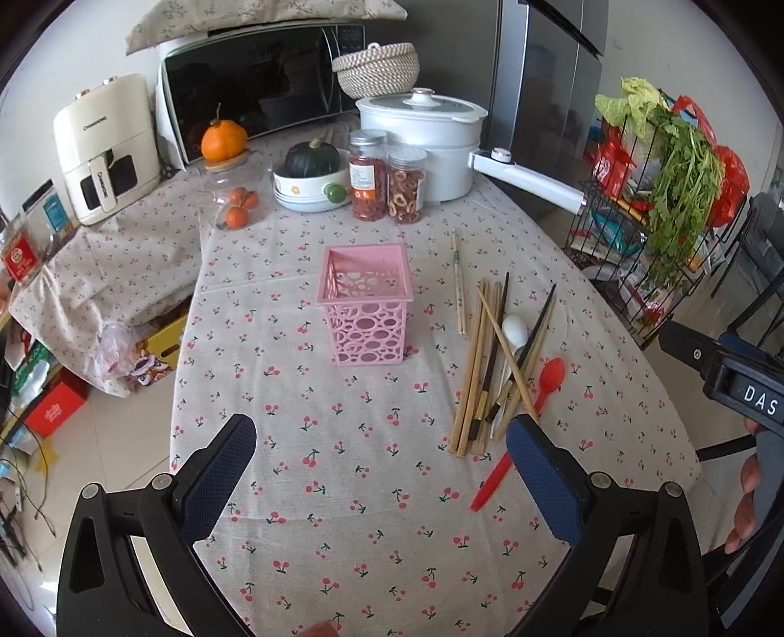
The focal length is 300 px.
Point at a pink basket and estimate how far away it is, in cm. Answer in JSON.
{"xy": [377, 324], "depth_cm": 26.3}
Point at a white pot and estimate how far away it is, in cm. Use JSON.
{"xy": [439, 125], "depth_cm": 37.8}
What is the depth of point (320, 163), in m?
0.449
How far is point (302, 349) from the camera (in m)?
0.328
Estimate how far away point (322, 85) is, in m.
0.506
